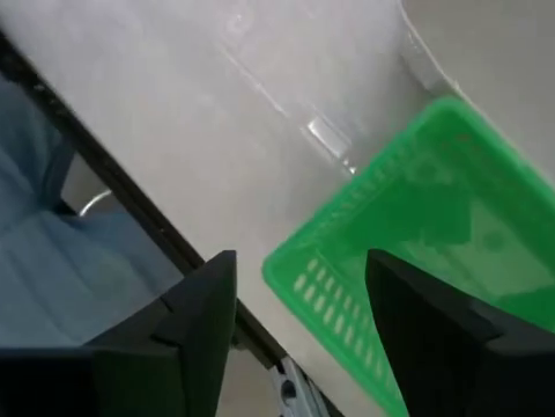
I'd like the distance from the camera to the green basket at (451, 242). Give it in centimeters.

20.9 centimeters

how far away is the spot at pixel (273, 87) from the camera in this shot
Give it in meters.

0.223 meters

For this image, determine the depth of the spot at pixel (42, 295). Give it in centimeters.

43.5 centimeters

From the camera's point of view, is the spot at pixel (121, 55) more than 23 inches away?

no

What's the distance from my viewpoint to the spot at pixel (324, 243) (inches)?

8.8 inches

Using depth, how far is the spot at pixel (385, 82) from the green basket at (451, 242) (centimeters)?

9.5 centimeters

